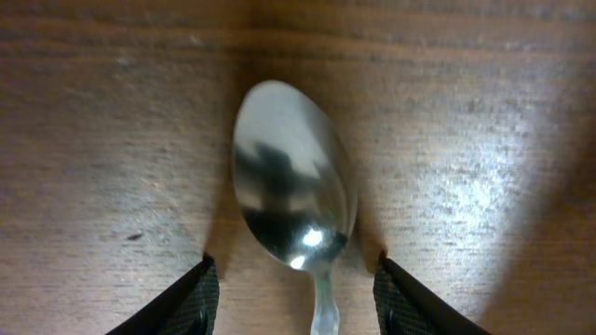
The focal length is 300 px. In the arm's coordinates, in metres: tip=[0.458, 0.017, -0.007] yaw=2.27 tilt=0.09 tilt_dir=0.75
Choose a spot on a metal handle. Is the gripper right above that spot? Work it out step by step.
Metal handle: pixel (326, 319)
Where the gripper would land: (295, 271)
Offset right in the image ≈ 0.010 m
Offset up in the image ≈ -0.019 m
Image right, in the arm's axes = (cos(yaw), sin(yaw)) = (cos(2.27), sin(2.27)) = (-0.644, 0.765)
Image up, in the arm's axes = (-sin(yaw), cos(yaw)) = (-0.765, -0.644)
Move = offset right * image right + offset up * image up = 0.010 * (-0.644, 0.765) + (-0.019) * (-0.765, -0.644) = (0.008, 0.020) m
New position = tip + move = (0.458, 0.017) + (0.008, 0.020) = (0.466, 0.037) m
Length of the move = sqrt(0.008^2 + 0.020^2) = 0.022 m
Lined up (within 0.02 m)? 0.022 >= 0.02, so no
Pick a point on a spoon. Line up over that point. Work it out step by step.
Spoon: pixel (294, 185)
Where the gripper would land: (295, 271)
Offset right in the image ≈ 0.000 m
Offset up in the image ≈ 0.042 m
Image right, in the arm's axes = (cos(yaw), sin(yaw)) = (cos(2.27), sin(2.27)) = (-0.644, 0.765)
Image up, in the arm's axes = (-sin(yaw), cos(yaw)) = (-0.765, -0.644)
Move = offset right * image right + offset up * image up = 0.000 * (-0.644, 0.765) + 0.042 * (-0.765, -0.644) = (-0.032, -0.027) m
New position = tip + move = (0.458, 0.017) + (-0.032, -0.027) = (0.426, -0.010) m
Length of the move = sqrt((-0.032)^2 + (-0.027)^2) = 0.042 m
Lined up before the move (within 0.02 m)? 0.042 >= 0.02, so no
